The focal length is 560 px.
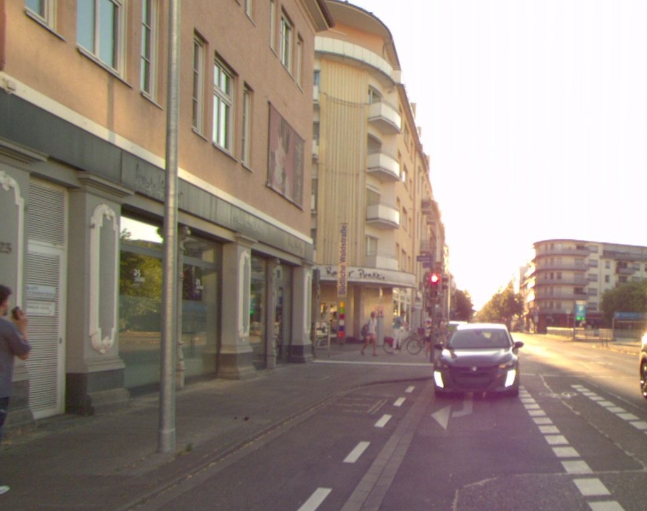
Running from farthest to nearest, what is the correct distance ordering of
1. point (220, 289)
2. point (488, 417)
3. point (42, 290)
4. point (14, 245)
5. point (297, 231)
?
point (297, 231) → point (220, 289) → point (488, 417) → point (42, 290) → point (14, 245)

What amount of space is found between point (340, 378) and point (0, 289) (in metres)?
8.81

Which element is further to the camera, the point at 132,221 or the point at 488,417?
the point at 132,221

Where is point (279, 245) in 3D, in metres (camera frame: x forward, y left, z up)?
(15.99, 0.94, 0.22)

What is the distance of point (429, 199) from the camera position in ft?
182

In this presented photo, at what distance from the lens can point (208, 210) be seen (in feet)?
39.9

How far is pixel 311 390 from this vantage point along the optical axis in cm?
1230

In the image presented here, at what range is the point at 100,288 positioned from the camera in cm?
886

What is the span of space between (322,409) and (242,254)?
192 inches

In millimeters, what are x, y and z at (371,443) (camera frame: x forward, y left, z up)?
(7478, -676, -2519)

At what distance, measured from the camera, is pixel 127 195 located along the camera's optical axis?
9611mm

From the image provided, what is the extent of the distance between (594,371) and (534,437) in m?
9.97

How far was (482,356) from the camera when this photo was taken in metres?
11.1

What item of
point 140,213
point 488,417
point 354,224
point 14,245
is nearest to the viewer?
point 14,245

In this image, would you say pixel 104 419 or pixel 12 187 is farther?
pixel 104 419

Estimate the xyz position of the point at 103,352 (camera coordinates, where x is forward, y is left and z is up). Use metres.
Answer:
(8.83, 2.86, -1.39)

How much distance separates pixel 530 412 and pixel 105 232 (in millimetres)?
7060

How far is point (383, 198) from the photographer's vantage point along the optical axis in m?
37.8

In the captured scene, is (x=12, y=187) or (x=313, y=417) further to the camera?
(x=313, y=417)

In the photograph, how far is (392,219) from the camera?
3565 cm

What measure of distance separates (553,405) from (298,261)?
9.73 meters

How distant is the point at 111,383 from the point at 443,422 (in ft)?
16.0

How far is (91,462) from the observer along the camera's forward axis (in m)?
6.65
